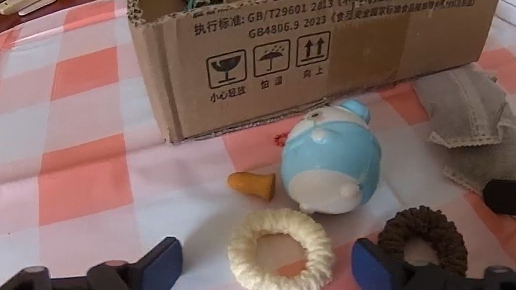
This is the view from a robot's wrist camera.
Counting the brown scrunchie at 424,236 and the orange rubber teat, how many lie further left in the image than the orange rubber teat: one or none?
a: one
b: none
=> b: none
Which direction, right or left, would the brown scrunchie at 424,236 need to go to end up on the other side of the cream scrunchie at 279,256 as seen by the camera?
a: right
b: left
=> b: left
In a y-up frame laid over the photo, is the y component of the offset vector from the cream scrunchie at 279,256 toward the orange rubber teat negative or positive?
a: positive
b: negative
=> a: positive
